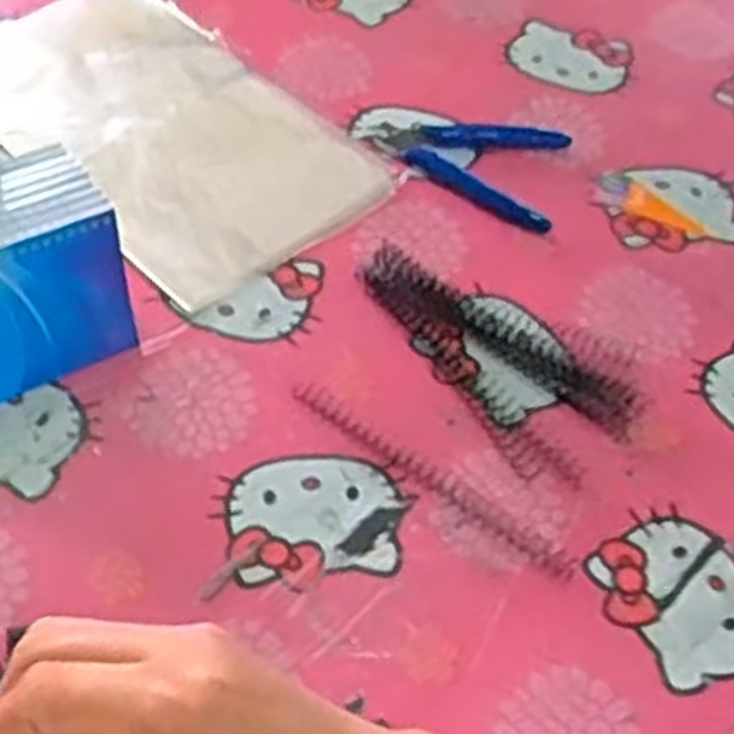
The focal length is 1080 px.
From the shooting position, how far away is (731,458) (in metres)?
0.586

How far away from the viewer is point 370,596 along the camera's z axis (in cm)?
49.6

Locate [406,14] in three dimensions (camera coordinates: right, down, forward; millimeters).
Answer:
(25, -245, 775)

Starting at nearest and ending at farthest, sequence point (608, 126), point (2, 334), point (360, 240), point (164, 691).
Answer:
point (164, 691) → point (2, 334) → point (360, 240) → point (608, 126)

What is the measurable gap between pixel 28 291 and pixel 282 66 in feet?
0.937

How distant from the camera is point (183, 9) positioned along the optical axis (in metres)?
0.752

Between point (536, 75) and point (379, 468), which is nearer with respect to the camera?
point (379, 468)

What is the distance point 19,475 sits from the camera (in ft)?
1.629

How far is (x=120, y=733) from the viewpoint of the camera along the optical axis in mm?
251

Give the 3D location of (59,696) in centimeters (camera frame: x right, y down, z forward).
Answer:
(-7.4, 8.0, 25.3)

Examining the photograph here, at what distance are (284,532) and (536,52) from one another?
1.369 ft

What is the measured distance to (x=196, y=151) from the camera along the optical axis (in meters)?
0.656

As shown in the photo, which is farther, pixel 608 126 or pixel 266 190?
pixel 608 126

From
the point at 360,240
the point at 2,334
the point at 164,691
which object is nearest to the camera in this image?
the point at 164,691

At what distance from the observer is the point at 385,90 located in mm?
720

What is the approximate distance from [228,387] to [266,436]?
0.035 metres

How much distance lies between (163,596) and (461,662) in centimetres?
13.5

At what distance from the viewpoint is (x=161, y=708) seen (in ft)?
0.828

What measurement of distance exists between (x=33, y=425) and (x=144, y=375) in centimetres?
6.3

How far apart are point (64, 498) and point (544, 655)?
229mm

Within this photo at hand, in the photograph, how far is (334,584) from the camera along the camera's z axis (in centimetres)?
49.6

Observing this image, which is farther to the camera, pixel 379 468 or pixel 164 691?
pixel 379 468

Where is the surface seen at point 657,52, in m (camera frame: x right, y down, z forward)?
(0.195, -0.216, 0.790)
